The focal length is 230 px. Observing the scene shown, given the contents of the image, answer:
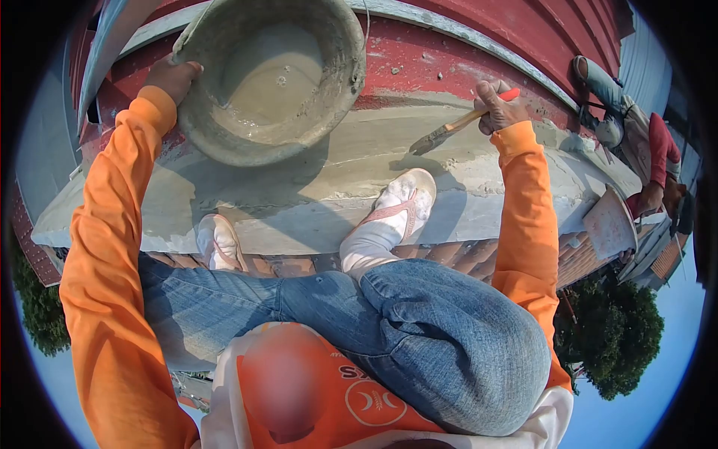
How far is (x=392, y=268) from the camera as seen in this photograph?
279mm

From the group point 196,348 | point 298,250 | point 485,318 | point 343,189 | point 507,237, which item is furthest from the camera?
point 298,250

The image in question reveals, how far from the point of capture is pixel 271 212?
408 mm

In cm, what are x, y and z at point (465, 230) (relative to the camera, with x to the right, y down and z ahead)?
(24.4, -0.1, 50.8)

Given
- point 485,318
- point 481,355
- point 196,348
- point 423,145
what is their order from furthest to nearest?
point 423,145, point 196,348, point 485,318, point 481,355

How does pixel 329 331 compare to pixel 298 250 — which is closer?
pixel 329 331

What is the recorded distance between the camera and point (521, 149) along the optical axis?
0.758ft

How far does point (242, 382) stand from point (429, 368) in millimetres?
140

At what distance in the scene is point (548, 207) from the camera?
0.233m

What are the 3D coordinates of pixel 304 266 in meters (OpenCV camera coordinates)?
(-0.200, 0.123, 0.766)

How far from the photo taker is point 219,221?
398 mm

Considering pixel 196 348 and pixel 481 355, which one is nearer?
pixel 481 355

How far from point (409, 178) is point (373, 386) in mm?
313

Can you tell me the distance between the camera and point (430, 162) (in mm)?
458

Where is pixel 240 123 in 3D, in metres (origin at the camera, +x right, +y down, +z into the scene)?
(-0.206, -0.181, 0.317)

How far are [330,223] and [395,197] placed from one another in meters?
0.142

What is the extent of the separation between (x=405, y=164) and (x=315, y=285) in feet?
0.961

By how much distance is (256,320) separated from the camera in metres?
0.265

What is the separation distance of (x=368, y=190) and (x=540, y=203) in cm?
28.7

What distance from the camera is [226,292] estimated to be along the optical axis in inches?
10.41

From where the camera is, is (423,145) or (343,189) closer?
(423,145)

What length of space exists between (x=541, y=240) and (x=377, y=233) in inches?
10.42

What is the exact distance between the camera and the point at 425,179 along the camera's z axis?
388 millimetres
